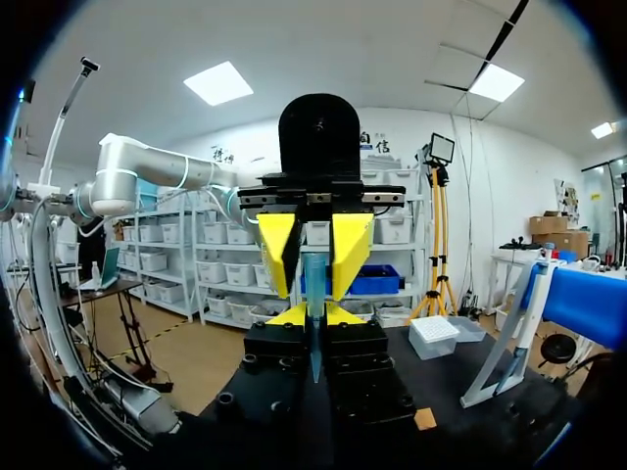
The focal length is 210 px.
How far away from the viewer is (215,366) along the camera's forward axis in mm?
1258

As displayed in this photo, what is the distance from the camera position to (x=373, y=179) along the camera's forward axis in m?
1.74

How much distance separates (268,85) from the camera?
1823 mm

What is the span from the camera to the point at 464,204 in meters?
2.03

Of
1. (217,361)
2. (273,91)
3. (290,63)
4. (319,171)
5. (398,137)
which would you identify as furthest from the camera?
(398,137)

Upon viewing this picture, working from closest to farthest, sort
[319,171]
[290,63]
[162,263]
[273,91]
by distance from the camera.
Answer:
[319,171]
[290,63]
[273,91]
[162,263]

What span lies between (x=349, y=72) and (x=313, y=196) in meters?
2.18

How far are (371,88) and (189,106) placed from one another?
2.23m

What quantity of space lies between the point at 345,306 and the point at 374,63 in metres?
2.46

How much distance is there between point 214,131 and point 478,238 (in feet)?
13.08

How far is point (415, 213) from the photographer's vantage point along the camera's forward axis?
74.31 inches

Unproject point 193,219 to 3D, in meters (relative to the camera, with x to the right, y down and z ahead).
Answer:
(-1.380, -0.101, 2.006)

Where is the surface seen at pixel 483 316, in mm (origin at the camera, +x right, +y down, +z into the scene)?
(1993, 1056, 1707)

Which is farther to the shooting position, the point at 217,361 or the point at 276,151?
the point at 276,151

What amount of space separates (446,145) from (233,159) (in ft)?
8.24

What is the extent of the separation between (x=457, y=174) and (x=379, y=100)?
131.9 cm

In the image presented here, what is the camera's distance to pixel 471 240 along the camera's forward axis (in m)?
2.00

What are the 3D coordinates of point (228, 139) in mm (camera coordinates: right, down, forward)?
(-1276, -1286, 2582)

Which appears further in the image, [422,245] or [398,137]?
[398,137]

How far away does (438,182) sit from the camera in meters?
1.67

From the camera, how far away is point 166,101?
5.360ft

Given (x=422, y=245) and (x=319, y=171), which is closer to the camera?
(x=319, y=171)

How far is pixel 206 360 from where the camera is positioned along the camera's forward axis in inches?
51.62
